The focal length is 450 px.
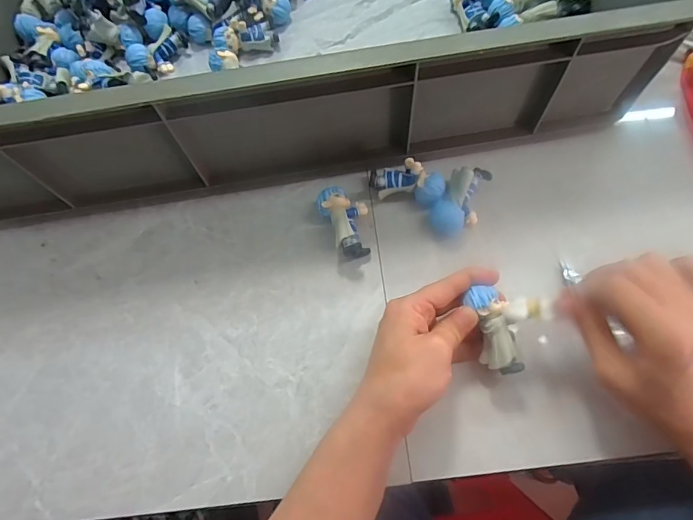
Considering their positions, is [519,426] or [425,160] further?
[425,160]

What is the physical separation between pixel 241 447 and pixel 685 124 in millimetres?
469

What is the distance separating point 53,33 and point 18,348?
319 millimetres

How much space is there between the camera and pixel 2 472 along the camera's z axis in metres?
0.318

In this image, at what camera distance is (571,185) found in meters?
0.392

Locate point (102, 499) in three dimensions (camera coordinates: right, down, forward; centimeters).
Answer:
(-16.6, 16.3, 30.9)

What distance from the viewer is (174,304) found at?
0.359m

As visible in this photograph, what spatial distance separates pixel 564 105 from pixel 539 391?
0.842 ft

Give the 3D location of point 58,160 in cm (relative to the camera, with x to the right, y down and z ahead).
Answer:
(-21.4, -7.4, 33.2)

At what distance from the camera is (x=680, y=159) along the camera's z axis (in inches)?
15.32

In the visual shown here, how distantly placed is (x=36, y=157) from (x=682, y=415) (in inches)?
17.80

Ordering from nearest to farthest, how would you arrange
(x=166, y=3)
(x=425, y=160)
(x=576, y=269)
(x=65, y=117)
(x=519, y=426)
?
(x=65, y=117) → (x=519, y=426) → (x=576, y=269) → (x=425, y=160) → (x=166, y=3)

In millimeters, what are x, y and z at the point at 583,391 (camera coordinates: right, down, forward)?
(170, 94, 321)

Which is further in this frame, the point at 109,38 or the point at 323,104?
the point at 109,38

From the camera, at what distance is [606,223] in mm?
375

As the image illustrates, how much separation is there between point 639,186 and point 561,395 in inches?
7.95

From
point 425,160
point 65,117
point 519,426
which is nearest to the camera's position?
point 65,117

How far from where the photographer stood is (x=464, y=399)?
12.74 inches

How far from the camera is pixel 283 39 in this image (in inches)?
18.02

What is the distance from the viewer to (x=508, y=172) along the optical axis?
398mm

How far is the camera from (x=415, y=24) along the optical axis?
0.462 metres

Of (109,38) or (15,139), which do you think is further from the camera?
(109,38)

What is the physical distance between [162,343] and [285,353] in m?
0.096
